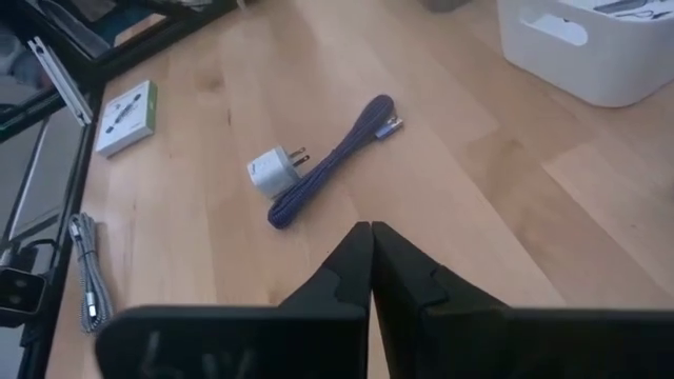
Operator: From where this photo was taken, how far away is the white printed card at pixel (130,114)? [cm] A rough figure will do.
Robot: roughly 49 cm
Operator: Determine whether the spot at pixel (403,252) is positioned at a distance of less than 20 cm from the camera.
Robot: yep
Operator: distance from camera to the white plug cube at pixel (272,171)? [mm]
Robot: roughly 308 mm
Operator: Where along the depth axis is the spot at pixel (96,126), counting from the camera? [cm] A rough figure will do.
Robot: roughly 55 cm
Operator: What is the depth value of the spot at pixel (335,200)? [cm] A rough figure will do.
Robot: roughly 30 cm
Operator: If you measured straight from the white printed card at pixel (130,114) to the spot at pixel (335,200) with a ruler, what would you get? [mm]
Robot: roughly 365 mm
